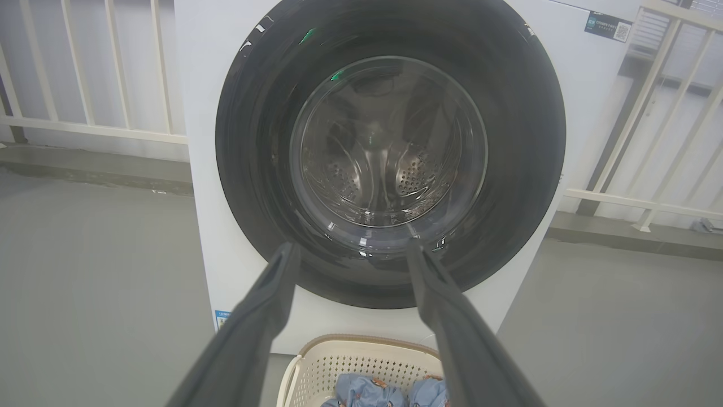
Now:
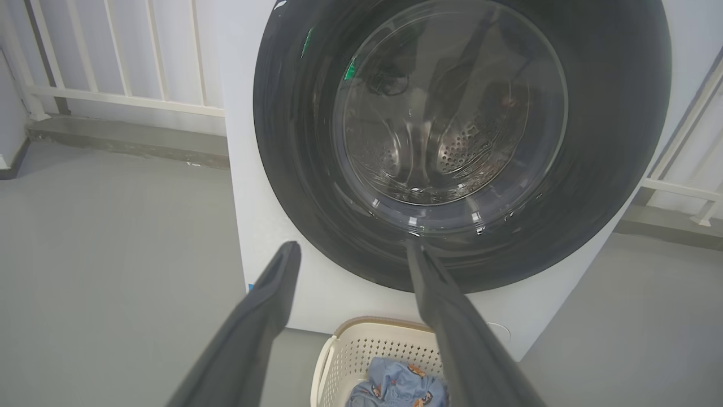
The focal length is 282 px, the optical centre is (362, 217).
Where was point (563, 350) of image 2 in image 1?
[521, 355]
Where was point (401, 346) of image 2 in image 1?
[365, 361]
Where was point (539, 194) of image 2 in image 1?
[476, 211]
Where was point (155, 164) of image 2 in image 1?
[118, 192]
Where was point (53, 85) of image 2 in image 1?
[9, 114]
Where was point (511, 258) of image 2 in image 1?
[457, 269]
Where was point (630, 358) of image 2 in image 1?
[582, 358]
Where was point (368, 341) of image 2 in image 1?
[334, 359]
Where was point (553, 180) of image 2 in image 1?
[486, 199]
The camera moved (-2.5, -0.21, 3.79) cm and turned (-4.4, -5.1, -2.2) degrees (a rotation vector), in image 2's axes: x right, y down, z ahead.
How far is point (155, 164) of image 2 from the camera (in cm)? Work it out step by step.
In image 1: (118, 192)
Lens distortion: too large to triangulate
Depth by eye ≈ 124.7 cm
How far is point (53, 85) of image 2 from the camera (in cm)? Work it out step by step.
In image 1: (9, 114)
Lens distortion: too large to triangulate
Depth by eye ≈ 119.9 cm
